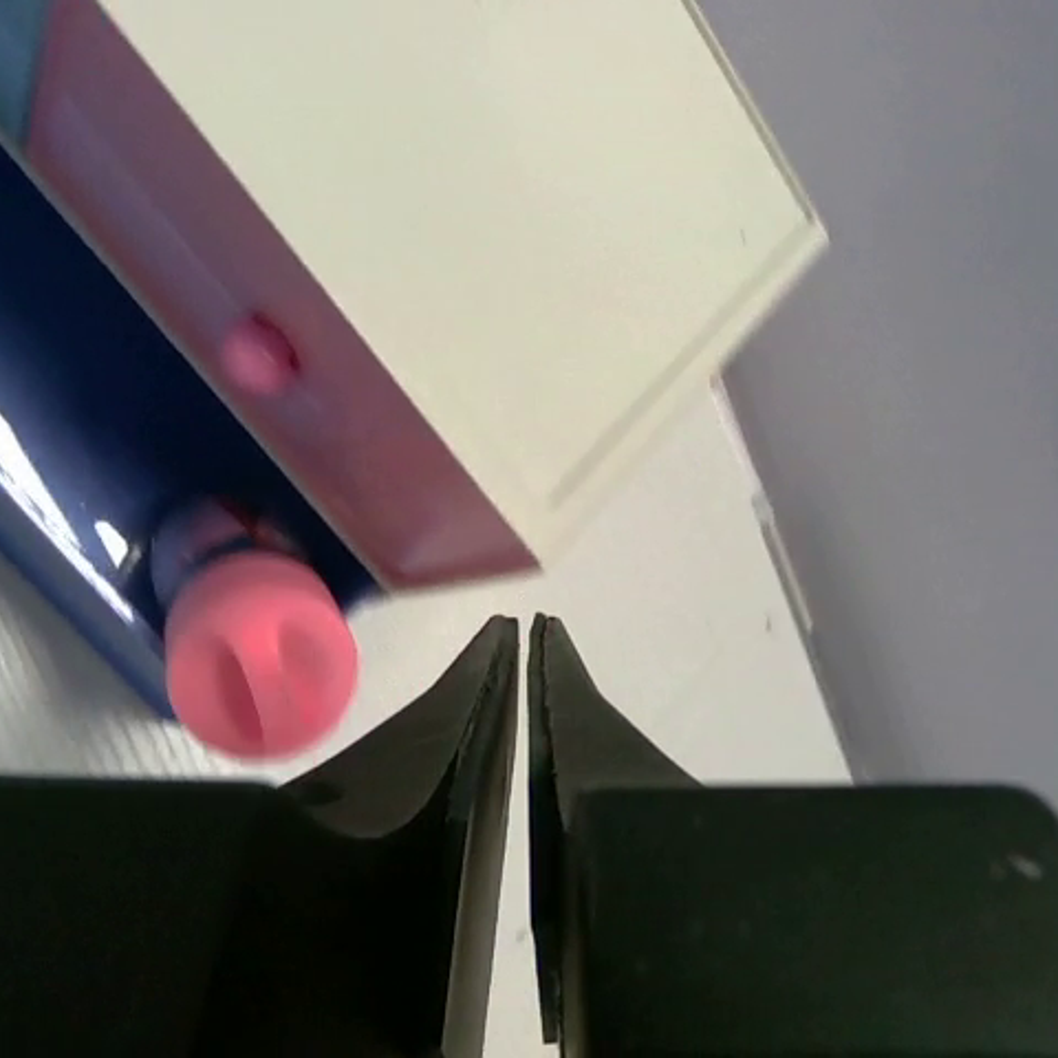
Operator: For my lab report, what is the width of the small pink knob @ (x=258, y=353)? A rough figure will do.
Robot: 17 millimeters
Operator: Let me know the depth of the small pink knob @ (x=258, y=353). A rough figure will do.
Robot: 200 millimeters
